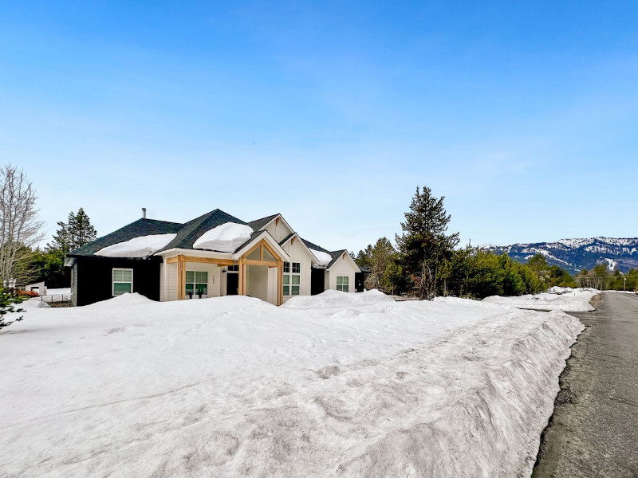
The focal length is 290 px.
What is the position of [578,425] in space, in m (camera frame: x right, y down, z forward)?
(3.25, 2.33, 3.63)

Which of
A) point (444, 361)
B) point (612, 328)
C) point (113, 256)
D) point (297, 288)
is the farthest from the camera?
point (297, 288)

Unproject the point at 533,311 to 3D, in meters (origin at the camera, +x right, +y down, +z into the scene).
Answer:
(11.24, 3.79, 15.23)

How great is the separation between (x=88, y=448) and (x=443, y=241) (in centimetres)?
2518

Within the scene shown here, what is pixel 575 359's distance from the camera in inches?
271

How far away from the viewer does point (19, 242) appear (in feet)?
76.2

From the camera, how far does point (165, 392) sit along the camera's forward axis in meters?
3.99

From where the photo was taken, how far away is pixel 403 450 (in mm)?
2326

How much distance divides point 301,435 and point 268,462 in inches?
20.5

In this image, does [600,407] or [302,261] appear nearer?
[600,407]

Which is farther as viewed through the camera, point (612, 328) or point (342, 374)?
point (612, 328)

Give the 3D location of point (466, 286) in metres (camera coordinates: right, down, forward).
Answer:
(13.67, 4.41, 26.95)

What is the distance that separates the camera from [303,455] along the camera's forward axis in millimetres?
2389

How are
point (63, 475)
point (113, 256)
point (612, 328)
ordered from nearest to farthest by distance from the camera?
1. point (63, 475)
2. point (612, 328)
3. point (113, 256)

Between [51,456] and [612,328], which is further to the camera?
[612,328]

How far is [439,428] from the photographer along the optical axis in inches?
106

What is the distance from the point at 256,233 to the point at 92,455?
14885 mm

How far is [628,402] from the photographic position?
4.33 m

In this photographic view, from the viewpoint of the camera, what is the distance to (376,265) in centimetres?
4853

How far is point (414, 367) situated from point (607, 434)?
2356 millimetres

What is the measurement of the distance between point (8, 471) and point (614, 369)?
31.1 feet

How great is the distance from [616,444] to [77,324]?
1100 centimetres

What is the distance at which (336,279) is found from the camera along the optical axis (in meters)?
24.0
